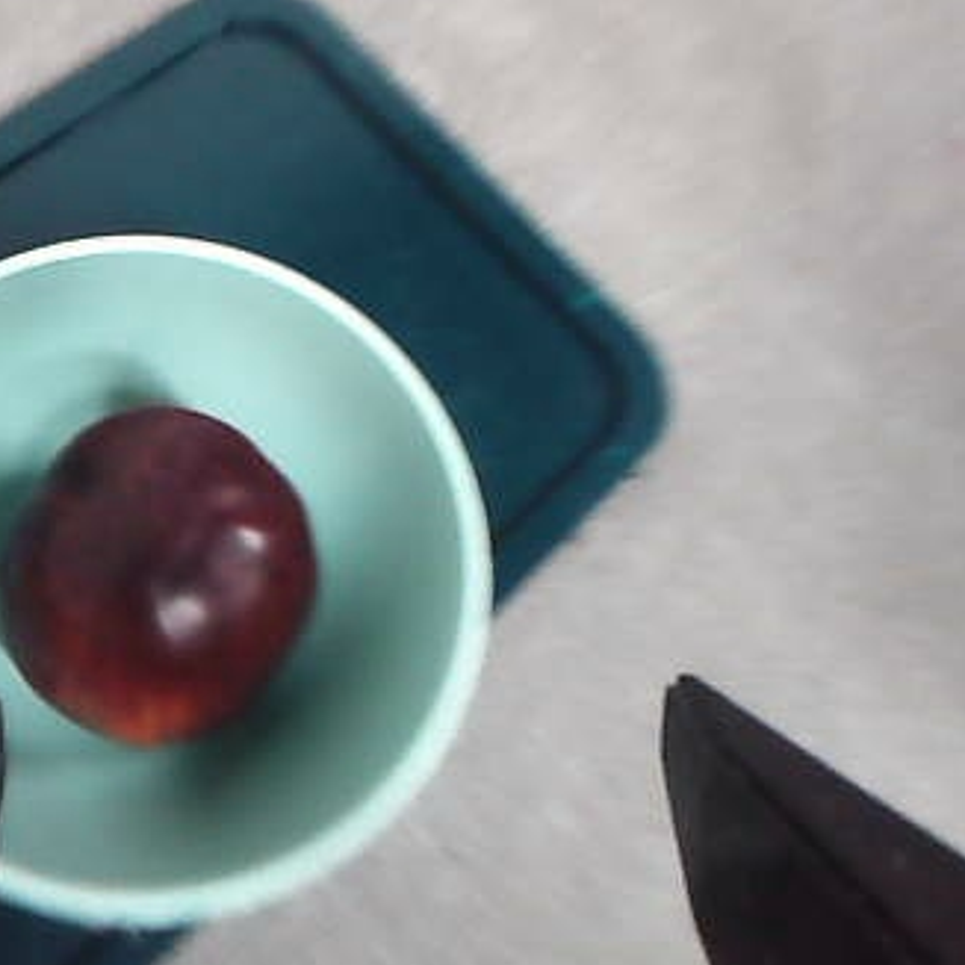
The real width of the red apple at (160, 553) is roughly 5.5 centimeters.
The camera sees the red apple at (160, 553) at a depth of 23.6 centimeters.
